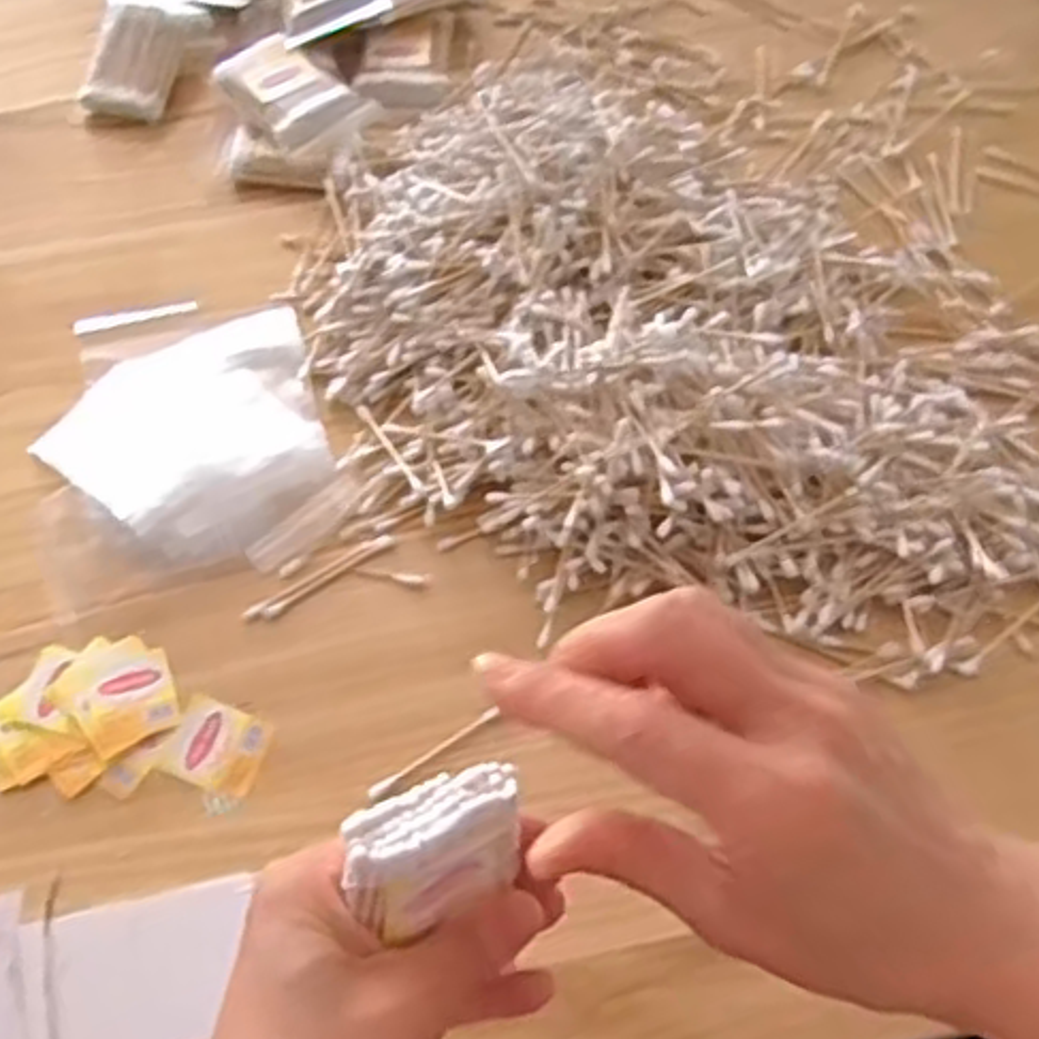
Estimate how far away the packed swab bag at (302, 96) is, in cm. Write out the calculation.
Edges: (230, 57), (345, 144)
Actual size ≈ 8.6 cm
Size in pixels = √((345 − 230)² + (144 − 57)²) = 144 px
Focal length ≈ 1230 px
Depth = focal length × actual size / size in pixels = 1230 × 8.6 / 144 = 73.5 cm
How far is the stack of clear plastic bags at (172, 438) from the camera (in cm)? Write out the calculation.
Edges: (30, 453), (304, 359)
Actual size ≈ 15.1 cm
Size in pixels = √((304 − 30)² + (453 − 359)²) = 290 px
Depth = focal length × actual size / size in pixels = 1230 × 15.1 / 290 = 64.0 cm
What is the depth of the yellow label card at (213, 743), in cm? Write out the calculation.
Edges: (170, 732), (254, 782)
Actual size ≈ 4.5 cm
Size in pixels = √((254 − 170)² + (782 − 732)²) = 98 px
Depth = focal length × actual size / size in pixels = 1230 × 4.5 / 98 = 56.5 cm
